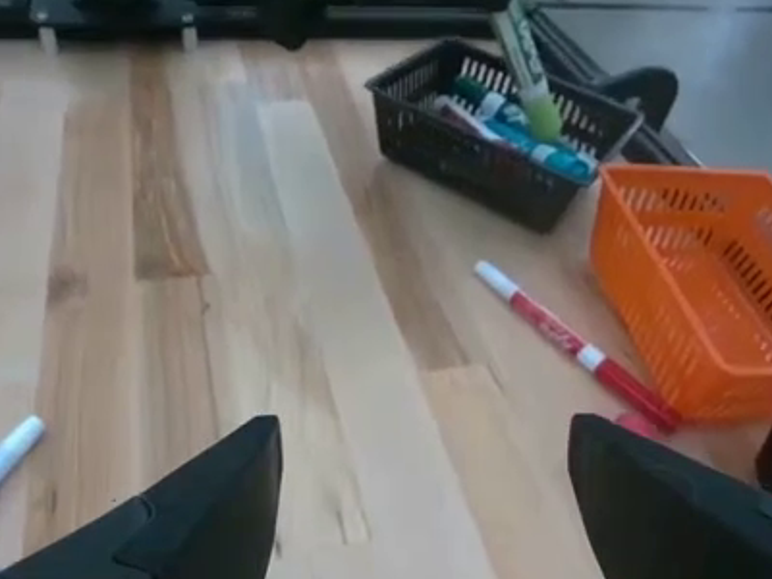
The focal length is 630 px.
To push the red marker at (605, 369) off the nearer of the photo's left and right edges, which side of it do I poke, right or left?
Left.
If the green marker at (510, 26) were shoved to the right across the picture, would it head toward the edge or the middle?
The edge.
